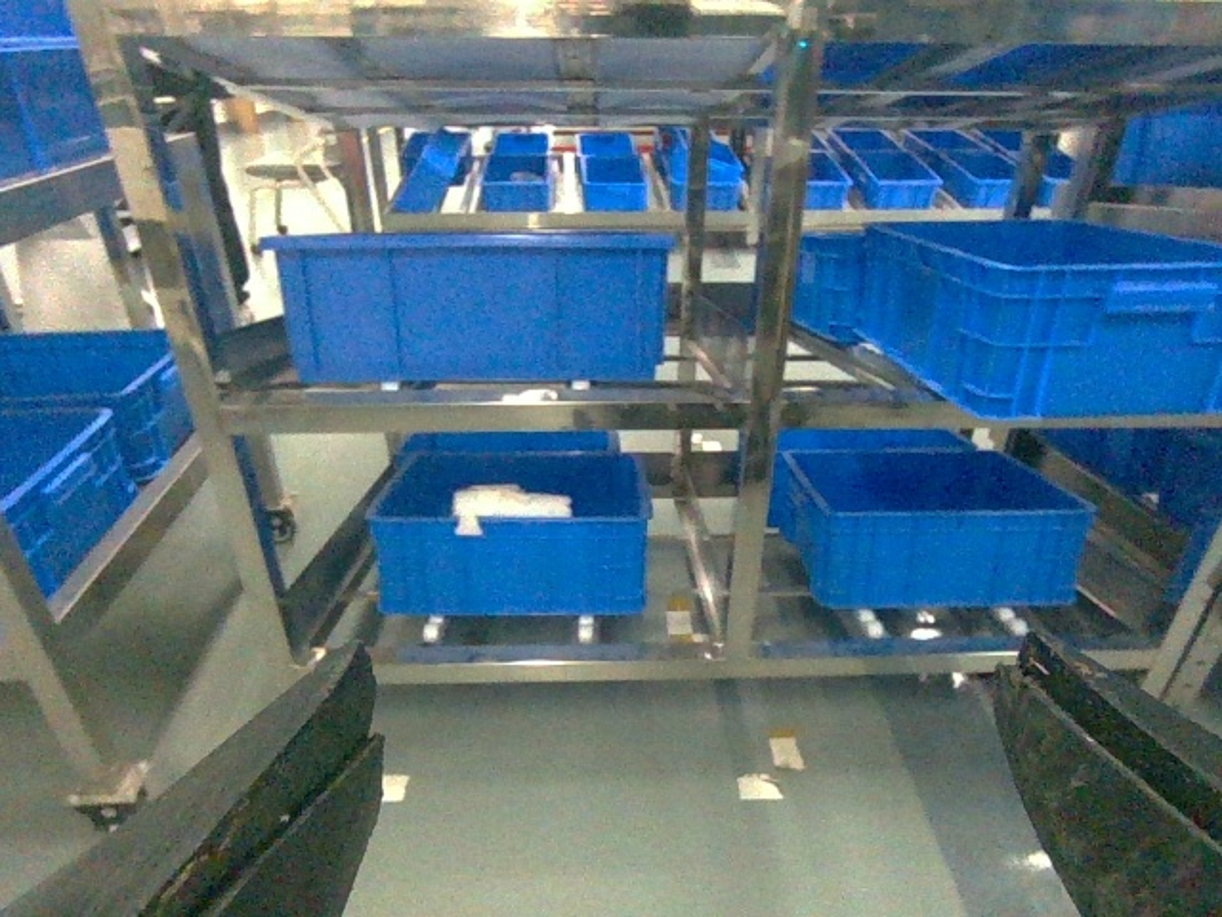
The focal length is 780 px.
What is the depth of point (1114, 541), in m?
1.44
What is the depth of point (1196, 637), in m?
1.20
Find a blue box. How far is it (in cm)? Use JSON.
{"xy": [384, 306], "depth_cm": 90.6}
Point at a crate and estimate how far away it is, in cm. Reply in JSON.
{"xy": [579, 564], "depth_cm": 115.9}
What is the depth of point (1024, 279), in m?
0.75
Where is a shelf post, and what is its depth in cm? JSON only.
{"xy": [799, 46], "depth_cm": 74.5}
